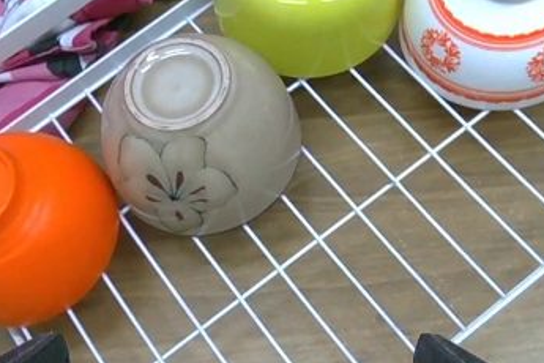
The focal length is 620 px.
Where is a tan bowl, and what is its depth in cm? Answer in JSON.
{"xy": [202, 131], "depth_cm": 29.2}
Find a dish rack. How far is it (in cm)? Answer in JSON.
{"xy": [388, 265], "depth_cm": 36.6}
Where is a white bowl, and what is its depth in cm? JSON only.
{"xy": [506, 5], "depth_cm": 30.0}
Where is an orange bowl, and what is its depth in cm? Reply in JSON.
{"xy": [18, 226], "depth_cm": 29.9}
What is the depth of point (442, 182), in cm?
37.8
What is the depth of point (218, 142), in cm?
29.5
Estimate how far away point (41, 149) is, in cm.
32.2
